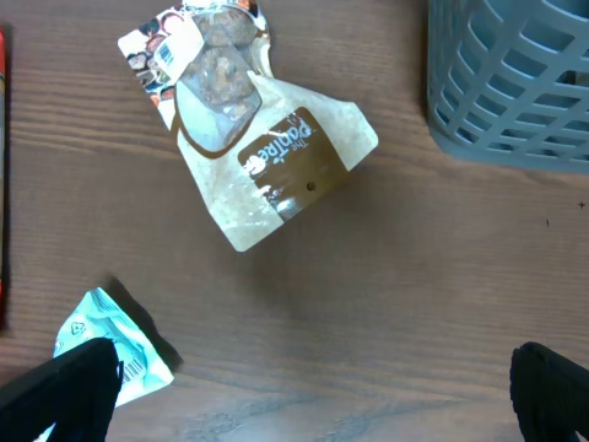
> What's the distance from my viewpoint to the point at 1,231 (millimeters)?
320 millimetres
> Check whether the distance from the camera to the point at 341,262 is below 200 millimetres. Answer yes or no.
No
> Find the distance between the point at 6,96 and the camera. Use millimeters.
367 millimetres
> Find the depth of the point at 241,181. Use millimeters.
319 millimetres
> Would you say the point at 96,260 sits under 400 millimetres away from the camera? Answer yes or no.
Yes
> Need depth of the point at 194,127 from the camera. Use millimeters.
352 millimetres
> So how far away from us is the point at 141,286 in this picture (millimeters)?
315 millimetres
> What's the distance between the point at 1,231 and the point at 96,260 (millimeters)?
75 millimetres
